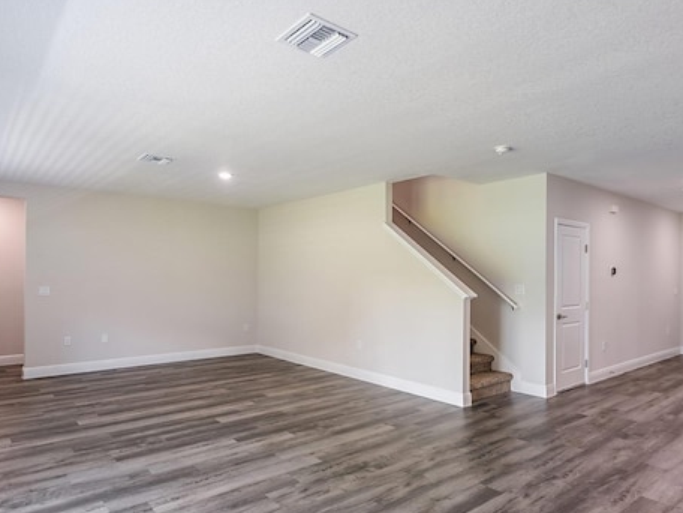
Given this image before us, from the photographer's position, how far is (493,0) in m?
2.09

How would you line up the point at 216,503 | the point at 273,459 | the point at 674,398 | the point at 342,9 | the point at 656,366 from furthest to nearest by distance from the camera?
the point at 656,366
the point at 674,398
the point at 273,459
the point at 216,503
the point at 342,9

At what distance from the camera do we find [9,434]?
3.89 meters

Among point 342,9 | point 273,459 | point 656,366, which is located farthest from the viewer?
point 656,366

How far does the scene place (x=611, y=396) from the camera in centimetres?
544

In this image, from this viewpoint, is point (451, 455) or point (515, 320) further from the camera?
point (515, 320)

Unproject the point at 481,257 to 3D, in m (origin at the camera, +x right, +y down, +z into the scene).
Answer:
(1.77, 0.02, 6.14)

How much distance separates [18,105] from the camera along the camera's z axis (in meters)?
3.31

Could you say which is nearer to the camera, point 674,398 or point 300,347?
point 674,398

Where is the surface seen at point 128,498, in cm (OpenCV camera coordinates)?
(-130, 148, 280)

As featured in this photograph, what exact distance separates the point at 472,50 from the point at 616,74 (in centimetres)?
94

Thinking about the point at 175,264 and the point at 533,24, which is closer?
the point at 533,24

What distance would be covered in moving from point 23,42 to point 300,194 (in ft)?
15.0

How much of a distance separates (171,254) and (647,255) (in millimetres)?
7341

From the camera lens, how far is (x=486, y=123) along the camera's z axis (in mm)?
3717

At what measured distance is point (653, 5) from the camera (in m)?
2.14

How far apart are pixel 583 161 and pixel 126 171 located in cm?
488

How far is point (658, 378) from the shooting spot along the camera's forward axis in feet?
21.2

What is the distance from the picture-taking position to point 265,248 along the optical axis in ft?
26.8

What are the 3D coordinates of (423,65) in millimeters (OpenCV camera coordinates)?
(448, -1055, 2713)

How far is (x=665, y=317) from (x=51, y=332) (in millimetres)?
9435

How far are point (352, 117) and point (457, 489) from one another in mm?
2655

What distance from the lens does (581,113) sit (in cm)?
348
